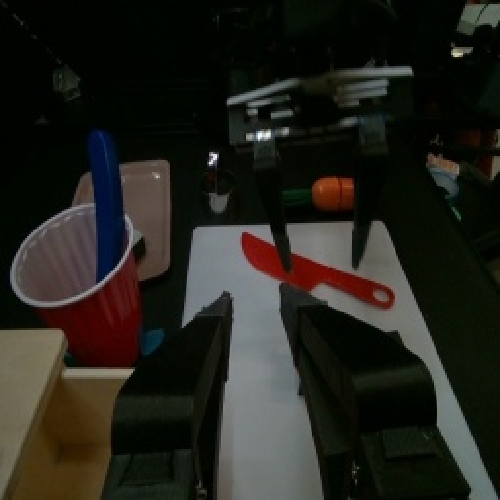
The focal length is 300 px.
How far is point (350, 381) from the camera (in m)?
0.073
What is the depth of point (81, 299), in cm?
21.5
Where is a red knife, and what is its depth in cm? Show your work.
Location: (313, 274)
Opposite edges: (243, 249), (391, 305)
Apparent span = √((391 - 243)² + (305 - 249)²) = 158 px
Physical span ≈ 17.3 cm
Distance = focal length · physical span / apparent span = 300 · 17.3 / 158 = 32.8 cm
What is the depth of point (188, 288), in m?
0.344
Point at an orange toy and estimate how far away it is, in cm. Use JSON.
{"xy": [336, 192], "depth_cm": 39.4}
